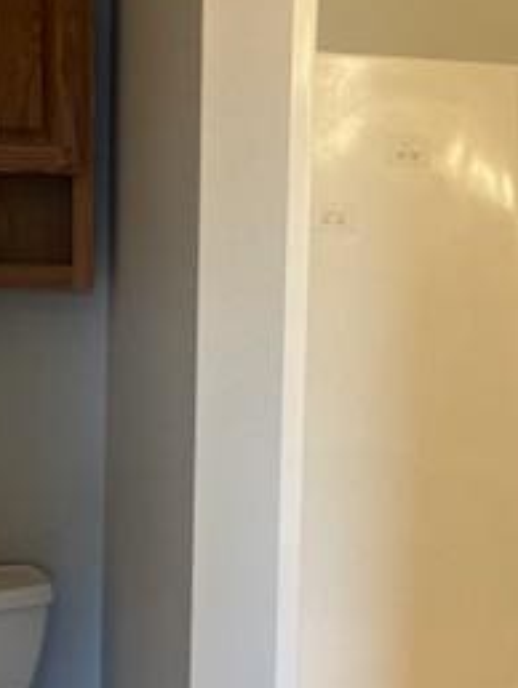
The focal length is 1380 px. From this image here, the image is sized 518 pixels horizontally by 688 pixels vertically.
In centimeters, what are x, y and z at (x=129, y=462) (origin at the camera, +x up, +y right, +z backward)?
(-21, -23, -248)

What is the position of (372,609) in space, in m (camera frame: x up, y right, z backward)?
(-0.52, 0.22, -2.69)

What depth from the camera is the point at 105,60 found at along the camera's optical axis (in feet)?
8.91

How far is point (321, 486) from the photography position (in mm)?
2673

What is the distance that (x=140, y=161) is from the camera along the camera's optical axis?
2368mm

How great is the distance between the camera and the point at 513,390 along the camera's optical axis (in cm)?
278

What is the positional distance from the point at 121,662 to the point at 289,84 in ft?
3.94

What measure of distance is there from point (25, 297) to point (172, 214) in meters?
0.75

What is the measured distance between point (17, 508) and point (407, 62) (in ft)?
3.85

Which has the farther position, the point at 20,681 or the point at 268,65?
the point at 20,681

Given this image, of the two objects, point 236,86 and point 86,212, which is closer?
point 236,86

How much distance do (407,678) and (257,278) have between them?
1160 millimetres

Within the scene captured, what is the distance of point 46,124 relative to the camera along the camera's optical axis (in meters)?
2.54

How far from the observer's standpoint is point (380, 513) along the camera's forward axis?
270 centimetres

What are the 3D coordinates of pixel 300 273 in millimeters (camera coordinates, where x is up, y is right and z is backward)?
(99, 58, -1942)

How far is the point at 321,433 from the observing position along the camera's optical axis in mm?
2669

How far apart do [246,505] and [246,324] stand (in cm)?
25

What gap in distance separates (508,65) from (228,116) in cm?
120

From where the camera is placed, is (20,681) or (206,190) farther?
(20,681)

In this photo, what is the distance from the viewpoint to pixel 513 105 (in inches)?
110

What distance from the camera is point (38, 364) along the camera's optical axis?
2753 millimetres
